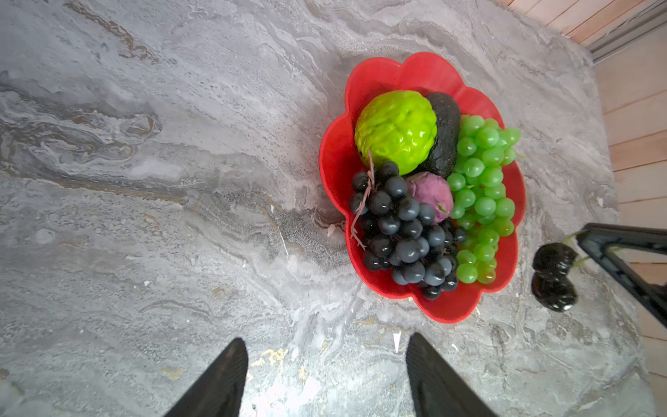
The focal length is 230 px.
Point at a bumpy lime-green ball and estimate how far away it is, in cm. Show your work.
Pixel: (397, 129)
Edge pixels: (358, 119), (434, 140)
Size in pixels = sqrt((434 - 358)^2 + (140 - 119)^2) = 79 px
Real size: about 7.0 cm
Depth = focal length * real size / size in pixels = 230 * 7.0 / 79 = 20.4 cm
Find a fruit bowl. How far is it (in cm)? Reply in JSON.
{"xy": [425, 74], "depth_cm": 25.7}
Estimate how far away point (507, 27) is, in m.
0.401
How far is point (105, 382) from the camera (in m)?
0.165
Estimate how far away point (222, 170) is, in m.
0.210
